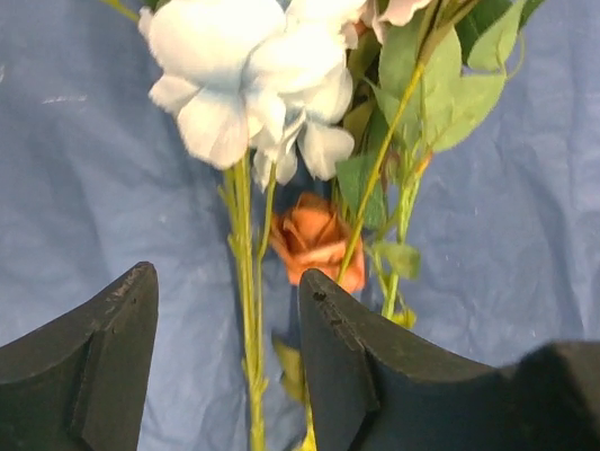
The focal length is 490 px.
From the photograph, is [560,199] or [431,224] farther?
[560,199]

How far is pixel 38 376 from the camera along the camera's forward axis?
0.060 m

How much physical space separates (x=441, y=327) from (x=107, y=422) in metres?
0.266

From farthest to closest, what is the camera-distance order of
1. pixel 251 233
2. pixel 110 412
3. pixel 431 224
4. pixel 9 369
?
1. pixel 431 224
2. pixel 251 233
3. pixel 110 412
4. pixel 9 369

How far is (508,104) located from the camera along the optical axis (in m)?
0.303

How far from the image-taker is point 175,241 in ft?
0.789

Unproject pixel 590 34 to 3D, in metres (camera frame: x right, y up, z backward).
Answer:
(0.171, 0.114, -0.310)

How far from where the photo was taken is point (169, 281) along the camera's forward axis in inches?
9.60

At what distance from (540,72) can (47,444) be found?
326 millimetres

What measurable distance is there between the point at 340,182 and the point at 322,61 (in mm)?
70

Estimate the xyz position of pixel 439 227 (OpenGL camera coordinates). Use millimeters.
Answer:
(82, -1, -304)

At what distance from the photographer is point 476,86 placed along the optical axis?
0.728ft

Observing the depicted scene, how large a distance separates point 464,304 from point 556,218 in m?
0.085

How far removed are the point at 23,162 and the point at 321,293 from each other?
16.3cm

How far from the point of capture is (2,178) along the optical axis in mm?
202

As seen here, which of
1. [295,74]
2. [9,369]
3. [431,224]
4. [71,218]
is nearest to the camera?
[9,369]

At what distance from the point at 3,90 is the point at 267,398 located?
21.3 cm

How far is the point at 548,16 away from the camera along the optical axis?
0.977 ft

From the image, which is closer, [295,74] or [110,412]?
[110,412]

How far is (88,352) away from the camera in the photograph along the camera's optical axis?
0.077 meters

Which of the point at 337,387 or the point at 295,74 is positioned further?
the point at 295,74

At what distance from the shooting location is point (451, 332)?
1.060ft

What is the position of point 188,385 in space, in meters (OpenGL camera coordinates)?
(-0.061, -0.087, -0.261)
